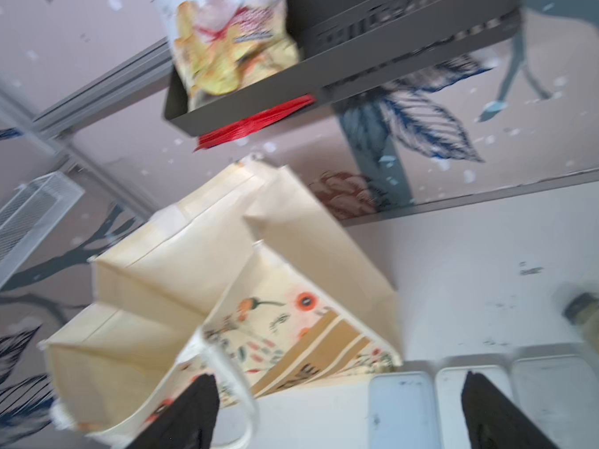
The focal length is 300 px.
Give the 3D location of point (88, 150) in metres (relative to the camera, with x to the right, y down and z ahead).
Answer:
(-0.459, -0.155, 0.731)

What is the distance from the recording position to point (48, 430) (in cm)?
62.7

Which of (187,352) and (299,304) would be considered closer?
(187,352)

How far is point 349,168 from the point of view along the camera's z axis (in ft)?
1.992

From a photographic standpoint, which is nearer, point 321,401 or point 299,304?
point 299,304

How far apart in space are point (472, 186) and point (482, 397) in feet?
1.873

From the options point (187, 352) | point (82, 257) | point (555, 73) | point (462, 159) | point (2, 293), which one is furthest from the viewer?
point (82, 257)

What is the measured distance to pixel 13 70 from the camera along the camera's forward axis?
1.976 feet

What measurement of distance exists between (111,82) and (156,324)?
38.4 cm

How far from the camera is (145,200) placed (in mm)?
827

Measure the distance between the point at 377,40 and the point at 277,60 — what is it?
0.391 feet

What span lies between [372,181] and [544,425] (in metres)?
0.448

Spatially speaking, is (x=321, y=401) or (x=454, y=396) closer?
(x=454, y=396)

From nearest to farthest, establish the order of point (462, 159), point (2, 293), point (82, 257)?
1. point (462, 159)
2. point (2, 293)
3. point (82, 257)

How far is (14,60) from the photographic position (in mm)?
585

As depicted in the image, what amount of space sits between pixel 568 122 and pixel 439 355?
15.87 inches

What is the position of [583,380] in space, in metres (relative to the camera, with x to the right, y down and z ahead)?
(0.321, 0.165, 0.295)

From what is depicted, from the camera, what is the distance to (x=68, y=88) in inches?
23.86

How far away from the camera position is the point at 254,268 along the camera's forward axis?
29.1 cm

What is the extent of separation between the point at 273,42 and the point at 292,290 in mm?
252

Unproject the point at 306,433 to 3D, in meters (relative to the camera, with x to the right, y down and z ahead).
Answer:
(0.015, 0.292, 0.453)

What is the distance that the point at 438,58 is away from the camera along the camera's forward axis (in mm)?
275

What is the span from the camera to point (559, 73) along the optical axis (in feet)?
1.242
